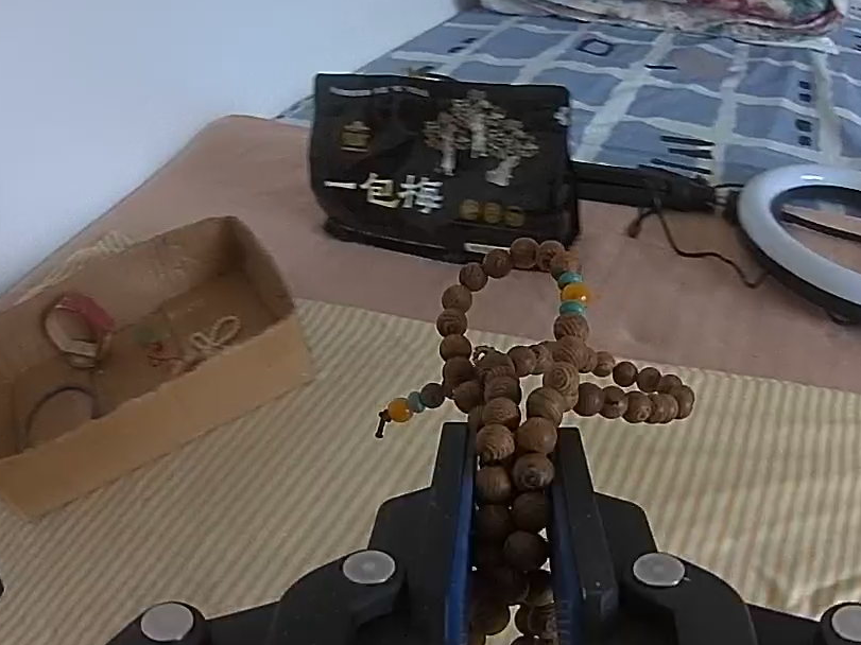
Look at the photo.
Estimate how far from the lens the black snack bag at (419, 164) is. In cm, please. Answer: 53.8 centimetres.
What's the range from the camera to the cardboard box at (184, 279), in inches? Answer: 20.2 inches.
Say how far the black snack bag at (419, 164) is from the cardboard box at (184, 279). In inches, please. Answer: 8.9 inches.
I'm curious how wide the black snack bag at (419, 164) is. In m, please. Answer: 0.149 metres.
